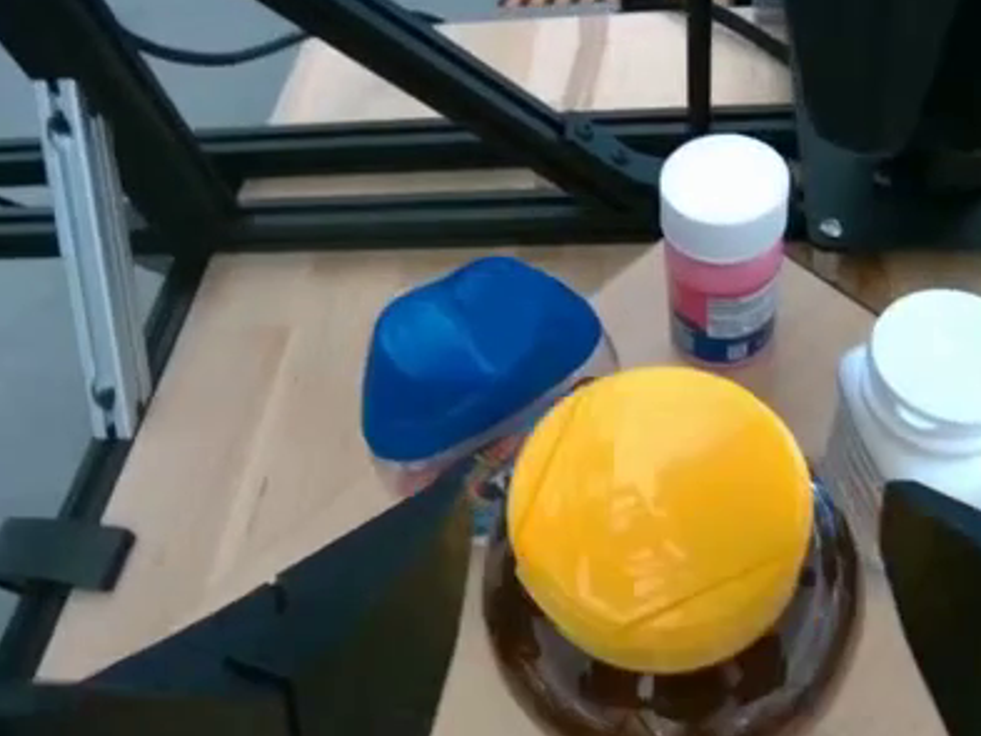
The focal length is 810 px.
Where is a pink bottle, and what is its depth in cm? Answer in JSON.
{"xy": [725, 230], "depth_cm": 24.1}
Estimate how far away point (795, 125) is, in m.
0.393
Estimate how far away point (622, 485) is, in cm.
12.1
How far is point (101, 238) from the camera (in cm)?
34.7
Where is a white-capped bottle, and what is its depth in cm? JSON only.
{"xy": [944, 392], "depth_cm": 18.4}
